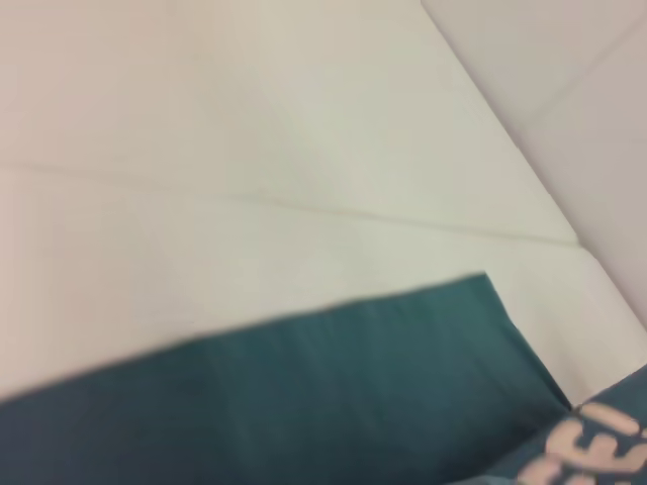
Q1. I want to know how far the point at (489, 321) is from the camera.
A1. About 565 mm

Q2. Does the point at (155, 303) appear deeper in the image than the point at (93, 78)? Return a boolean.
A2. False

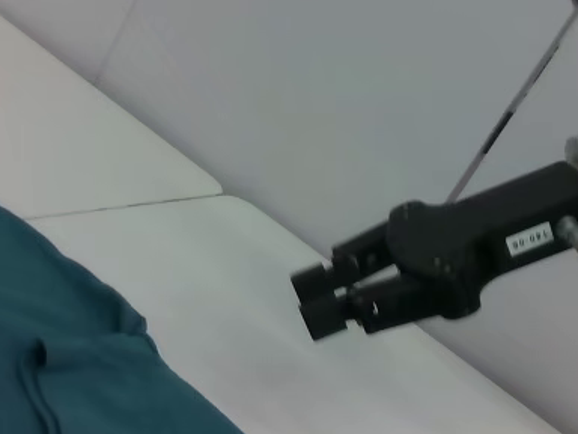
Q3. I want to know how far the point at (176, 98) is from the camera.
A3. About 934 mm

Q4. Does the point at (300, 193) appear deeper in the image than the point at (121, 427)? Return a boolean.
A4. True

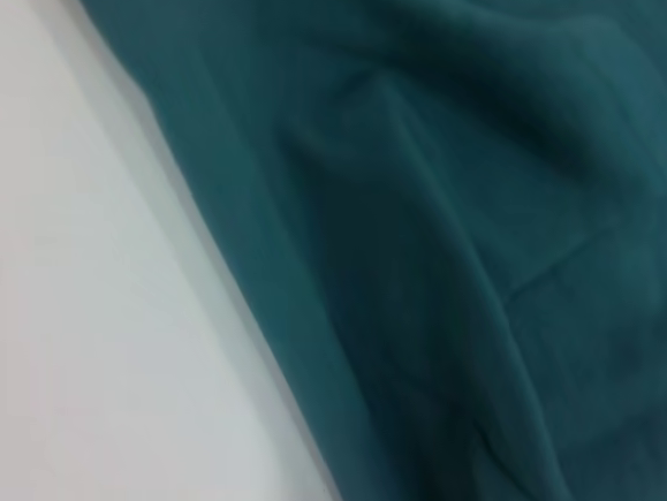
Q5. I want to know how far the point at (100, 418) is from the camera.
A5. About 182 mm

Q6. Does the point at (95, 258) appear deeper in the image than the point at (520, 1)? Return a boolean.
A6. False

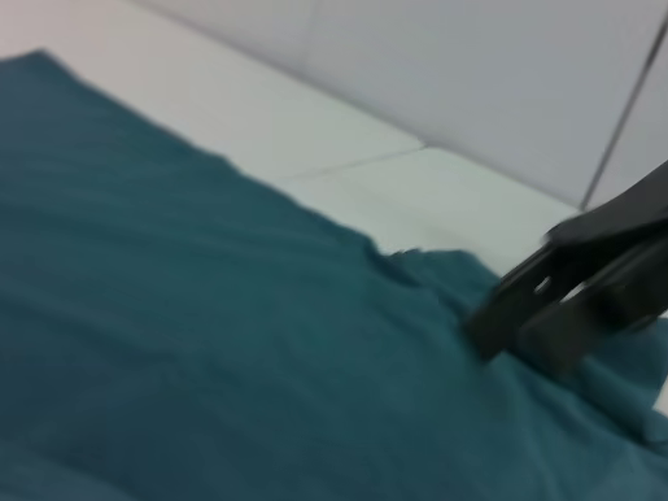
Q7. I want to know how far the point at (266, 275) is from the camera.
A7. About 496 mm

Q8. Does the point at (22, 488) appear deeper in the image than the point at (257, 270)? Return a boolean.
A8. False

